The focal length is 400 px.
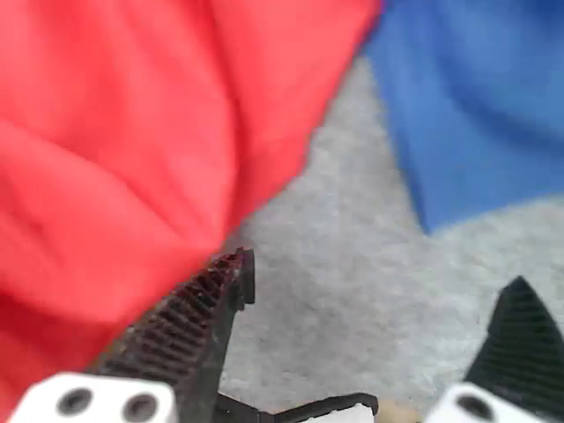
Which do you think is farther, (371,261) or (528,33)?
(371,261)

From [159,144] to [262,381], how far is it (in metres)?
0.148

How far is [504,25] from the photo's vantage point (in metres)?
0.139

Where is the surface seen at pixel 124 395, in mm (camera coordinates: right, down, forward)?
(-27, 33, 71)

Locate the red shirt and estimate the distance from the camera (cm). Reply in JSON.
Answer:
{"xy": [115, 150], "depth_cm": 17.0}

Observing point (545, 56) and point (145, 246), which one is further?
point (145, 246)

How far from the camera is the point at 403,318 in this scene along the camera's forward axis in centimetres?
20.6

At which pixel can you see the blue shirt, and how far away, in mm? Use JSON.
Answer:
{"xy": [476, 106], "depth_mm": 152}

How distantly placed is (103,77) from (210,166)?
0.053 meters

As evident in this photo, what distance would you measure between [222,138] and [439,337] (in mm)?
152

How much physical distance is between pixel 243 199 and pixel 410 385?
150 mm

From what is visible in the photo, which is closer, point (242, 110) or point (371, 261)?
point (242, 110)

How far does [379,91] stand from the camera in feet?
0.501

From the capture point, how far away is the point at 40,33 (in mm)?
149

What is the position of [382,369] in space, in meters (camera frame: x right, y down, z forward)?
(0.059, 0.091, 0.224)

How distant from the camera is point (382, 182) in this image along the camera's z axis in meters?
0.170

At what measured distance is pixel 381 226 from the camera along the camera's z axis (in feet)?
0.592

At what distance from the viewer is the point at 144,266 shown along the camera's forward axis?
0.641 ft

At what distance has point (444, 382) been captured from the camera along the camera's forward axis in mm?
228
